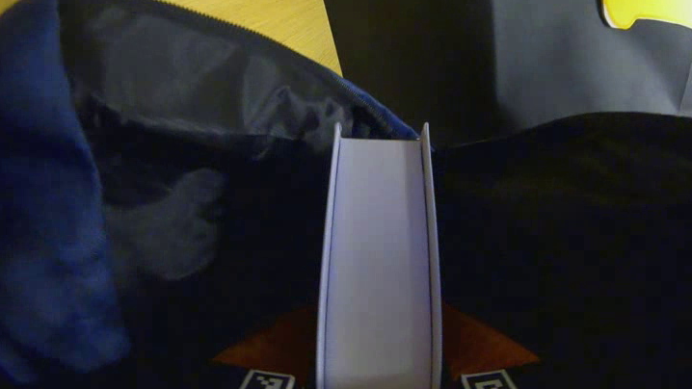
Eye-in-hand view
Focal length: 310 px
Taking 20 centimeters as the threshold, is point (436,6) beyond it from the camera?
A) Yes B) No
A
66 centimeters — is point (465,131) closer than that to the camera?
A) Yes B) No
A
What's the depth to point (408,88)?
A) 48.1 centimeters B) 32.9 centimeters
B
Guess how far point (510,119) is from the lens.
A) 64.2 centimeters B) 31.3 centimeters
B
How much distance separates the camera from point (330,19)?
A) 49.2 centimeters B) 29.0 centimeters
B
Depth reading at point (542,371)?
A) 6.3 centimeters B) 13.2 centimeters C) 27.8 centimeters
A
